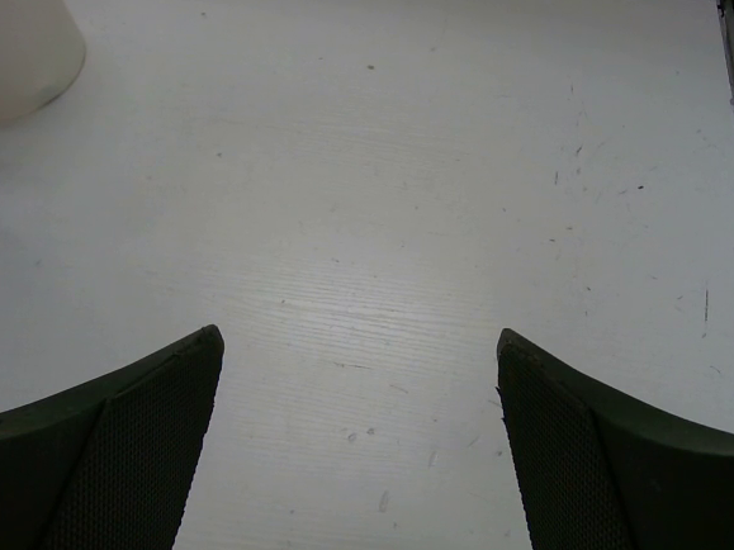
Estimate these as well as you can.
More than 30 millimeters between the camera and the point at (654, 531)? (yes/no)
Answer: yes
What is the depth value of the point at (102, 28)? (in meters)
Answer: ~0.560 meters
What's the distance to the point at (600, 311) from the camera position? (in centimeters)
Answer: ~42.3 centimeters
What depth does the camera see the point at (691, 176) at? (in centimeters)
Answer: ~48.0 centimeters
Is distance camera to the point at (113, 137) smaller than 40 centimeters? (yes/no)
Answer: no
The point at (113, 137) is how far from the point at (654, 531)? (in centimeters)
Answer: ~55.0 centimeters
